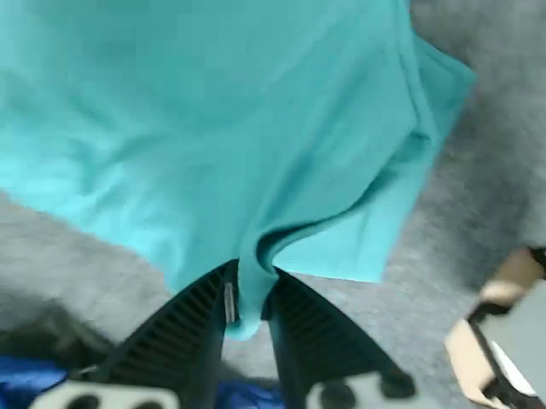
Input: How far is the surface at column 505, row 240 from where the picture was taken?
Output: I'd say 21.0 cm.
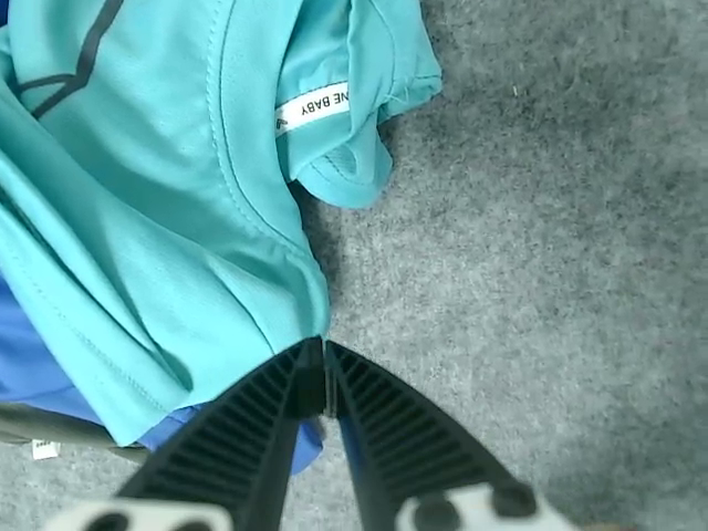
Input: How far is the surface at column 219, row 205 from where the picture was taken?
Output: I'd say 18.1 cm.
